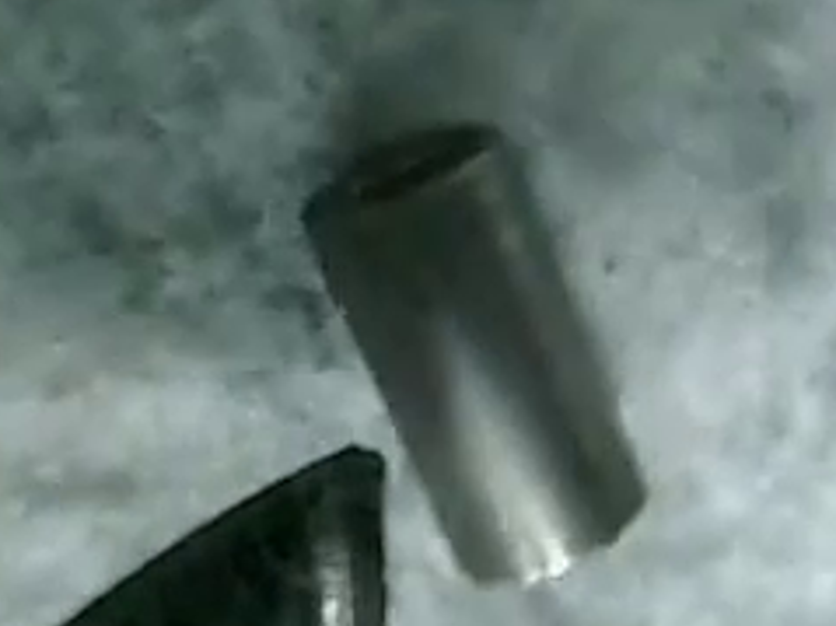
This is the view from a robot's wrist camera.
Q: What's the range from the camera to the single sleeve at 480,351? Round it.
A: About 13 centimeters from the camera.
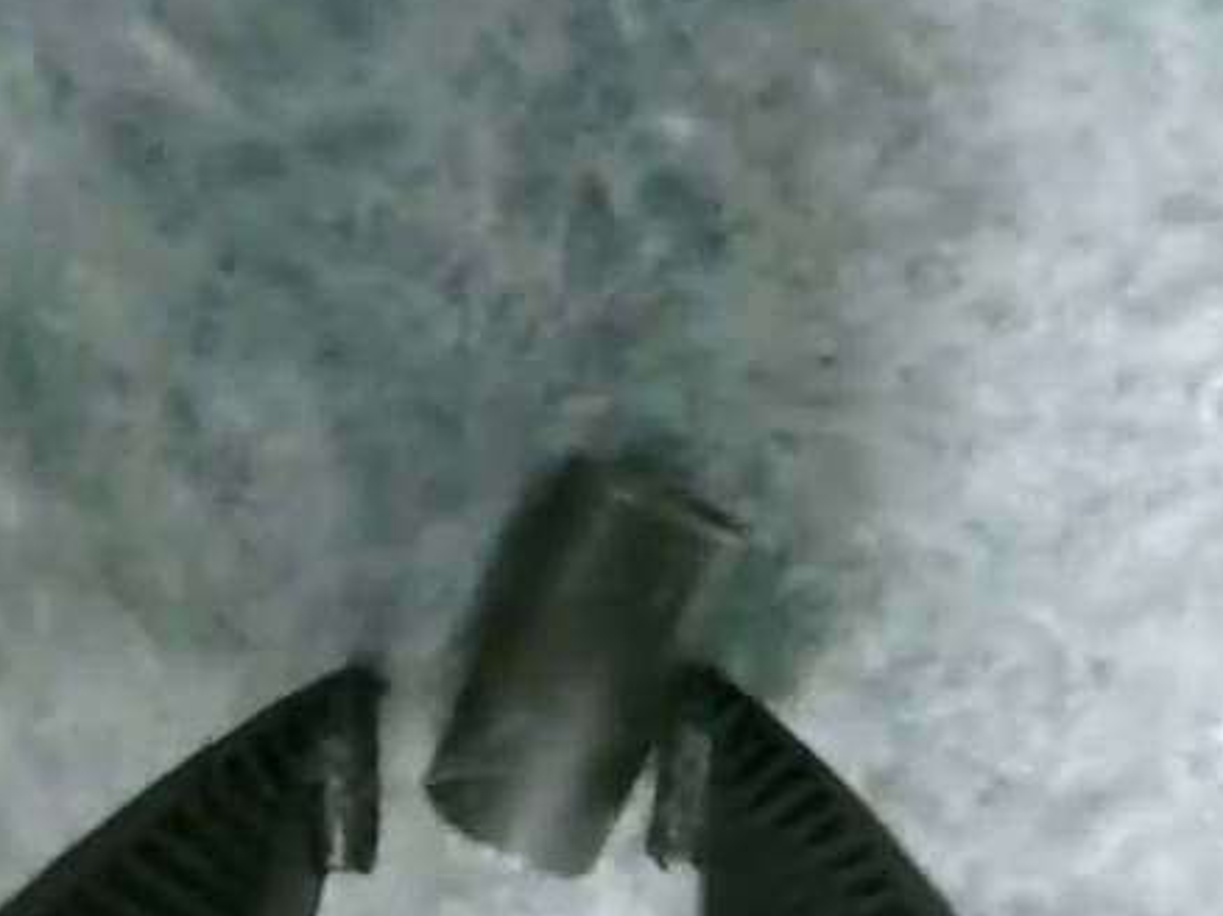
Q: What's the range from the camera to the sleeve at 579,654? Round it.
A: About 12 centimeters from the camera.
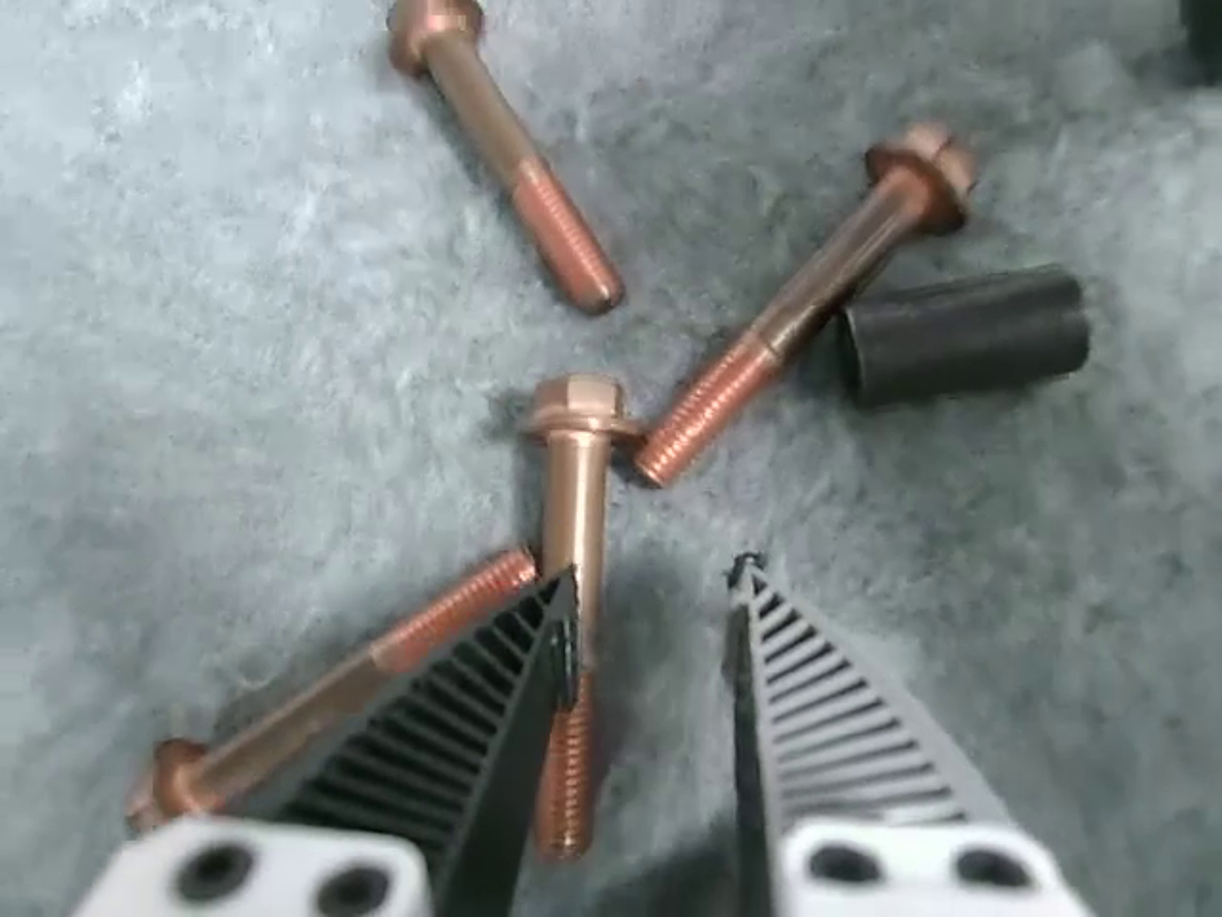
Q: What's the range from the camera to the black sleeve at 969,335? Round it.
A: About 13 centimeters from the camera.
